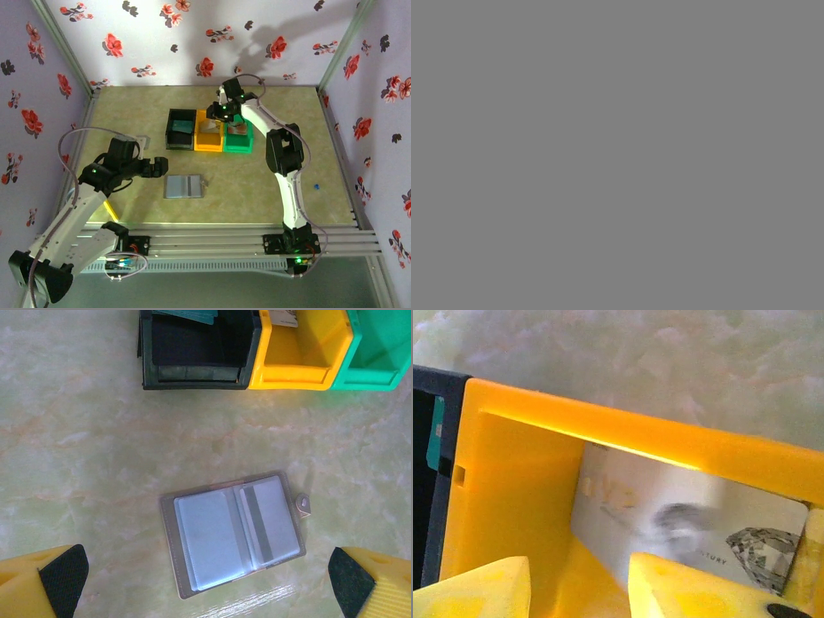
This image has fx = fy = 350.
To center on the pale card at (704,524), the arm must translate right.
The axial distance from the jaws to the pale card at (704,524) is four centimetres.
